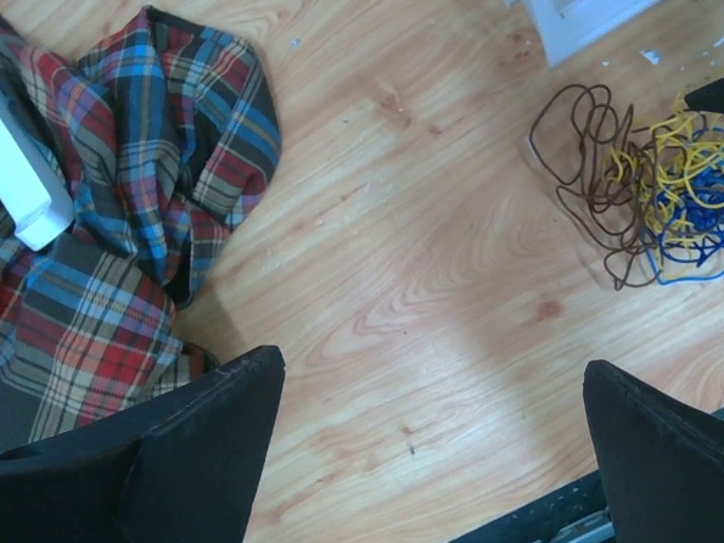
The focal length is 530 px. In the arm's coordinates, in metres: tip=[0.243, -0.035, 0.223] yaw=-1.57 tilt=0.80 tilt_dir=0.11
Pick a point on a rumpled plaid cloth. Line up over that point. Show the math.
Rumpled plaid cloth: at (67, 244)
Spot straight below the gripper: (471, 301)
Offset right in the picture ≈ -0.235 m
Offset up in the picture ≈ 0.033 m
Picture right, in the arm's axes = (cos(yaw), sin(yaw)) = (cos(-1.57), sin(-1.57)) = (0.001, -1.000)
Picture up, in the arm's axes = (-sin(yaw), cos(yaw)) = (1.000, 0.001)
Move = offset right × picture right + offset up × picture up = -0.235 × (0.001, -1.000) + 0.033 × (1.000, 0.001) = (0.033, 0.235) m
Goal = tip + move = (0.243, -0.035) + (0.033, 0.235) = (0.276, 0.200) m
Distance to move = √(0.033² + 0.235²) = 0.237 m
Lined up to begin with (within 0.02 m)? 0.237 ≥ 0.02, so no
